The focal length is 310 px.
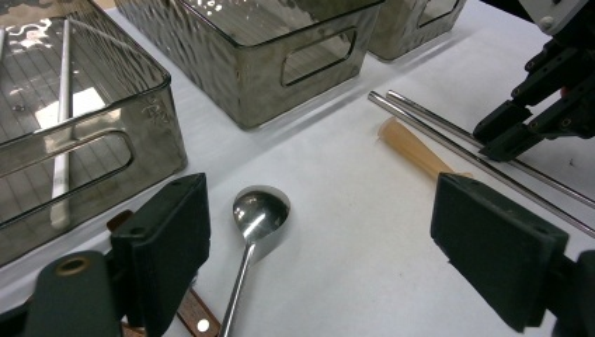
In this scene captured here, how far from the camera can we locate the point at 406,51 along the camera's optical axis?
13.77 inches

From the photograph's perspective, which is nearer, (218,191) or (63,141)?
(63,141)

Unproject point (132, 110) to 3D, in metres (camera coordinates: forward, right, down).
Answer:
(0.159, -0.086, -0.031)

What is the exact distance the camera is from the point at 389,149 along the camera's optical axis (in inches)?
10.14

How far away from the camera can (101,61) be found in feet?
0.93

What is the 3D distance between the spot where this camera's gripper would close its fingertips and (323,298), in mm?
93

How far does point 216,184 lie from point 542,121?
0.23 metres

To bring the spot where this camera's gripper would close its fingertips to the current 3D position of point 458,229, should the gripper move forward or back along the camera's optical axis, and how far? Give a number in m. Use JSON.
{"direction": "back", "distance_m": 0.028}

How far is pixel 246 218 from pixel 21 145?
116 millimetres

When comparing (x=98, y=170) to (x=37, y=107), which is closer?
(x=98, y=170)

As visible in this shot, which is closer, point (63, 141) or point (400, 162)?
point (63, 141)

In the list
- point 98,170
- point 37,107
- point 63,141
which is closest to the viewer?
point 63,141

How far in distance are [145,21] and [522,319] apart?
0.36m

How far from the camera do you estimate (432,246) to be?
0.20m

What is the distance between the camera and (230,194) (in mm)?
214

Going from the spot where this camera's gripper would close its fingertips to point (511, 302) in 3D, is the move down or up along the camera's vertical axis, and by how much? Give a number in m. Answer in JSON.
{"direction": "down", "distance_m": 0.023}

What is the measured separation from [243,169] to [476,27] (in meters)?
0.40

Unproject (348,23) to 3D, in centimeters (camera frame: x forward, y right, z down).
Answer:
(24.4, 4.1, -11.7)

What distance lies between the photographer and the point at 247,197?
0.21 m

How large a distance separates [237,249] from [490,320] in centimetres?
15.7

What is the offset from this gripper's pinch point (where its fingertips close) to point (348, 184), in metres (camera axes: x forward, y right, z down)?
(0.117, 0.029, 0.004)

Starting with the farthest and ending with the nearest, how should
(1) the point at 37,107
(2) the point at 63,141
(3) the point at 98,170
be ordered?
(1) the point at 37,107, (3) the point at 98,170, (2) the point at 63,141

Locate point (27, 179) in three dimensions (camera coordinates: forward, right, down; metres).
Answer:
(0.202, -0.180, 0.007)

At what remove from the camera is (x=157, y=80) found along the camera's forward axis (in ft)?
0.60

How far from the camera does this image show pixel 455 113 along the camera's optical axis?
11.70 inches

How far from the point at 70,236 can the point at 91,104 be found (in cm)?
12.0

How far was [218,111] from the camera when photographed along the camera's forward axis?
26.3 centimetres
